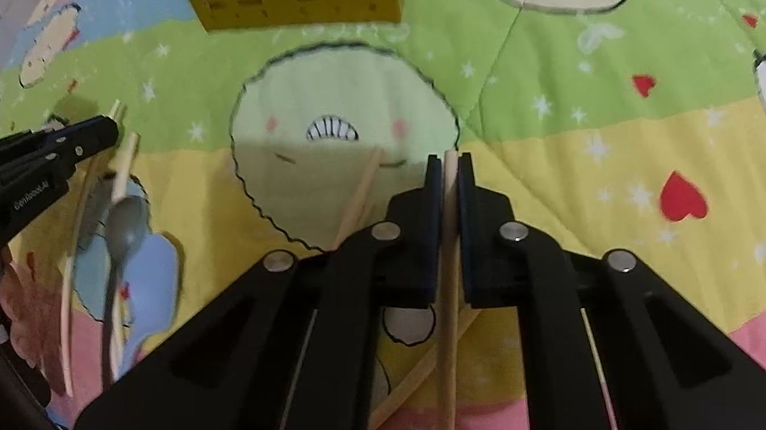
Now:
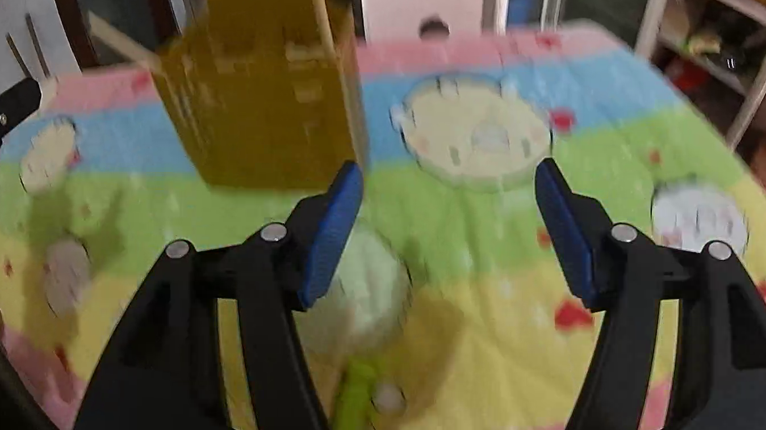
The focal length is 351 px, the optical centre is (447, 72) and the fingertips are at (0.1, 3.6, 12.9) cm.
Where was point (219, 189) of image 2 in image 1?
[218, 33]
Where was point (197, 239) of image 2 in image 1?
[181, 87]
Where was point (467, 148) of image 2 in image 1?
out of view
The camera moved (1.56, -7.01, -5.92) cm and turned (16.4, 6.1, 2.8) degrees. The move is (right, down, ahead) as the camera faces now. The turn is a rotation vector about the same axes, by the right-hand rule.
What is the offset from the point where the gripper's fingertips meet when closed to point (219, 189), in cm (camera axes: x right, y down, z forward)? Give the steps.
In image 1: (218, 33)
Lens distortion: too large to triangulate
Estimated depth ≈ 24.7 cm
Right of the camera ≈ -19.9 cm
Down from the camera ≈ 10.3 cm
Offset = (right, down, depth) - fingertips = (-19.9, 10.3, 24.7) - (0.1, 3.6, 12.9) = (-20.0, 6.7, 11.8) cm
Between the fingers? no
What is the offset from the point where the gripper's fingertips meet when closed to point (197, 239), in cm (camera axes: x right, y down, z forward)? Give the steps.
In image 1: (181, 87)
Lens distortion: too large to triangulate
Estimated depth ≈ 20.4 cm
Right of the camera ≈ -20.1 cm
Down from the camera ≈ 13.5 cm
Offset = (right, down, depth) - fingertips = (-20.1, 13.5, 20.4) - (0.1, 3.6, 12.9) = (-20.2, 9.9, 7.5) cm
Between the fingers? no
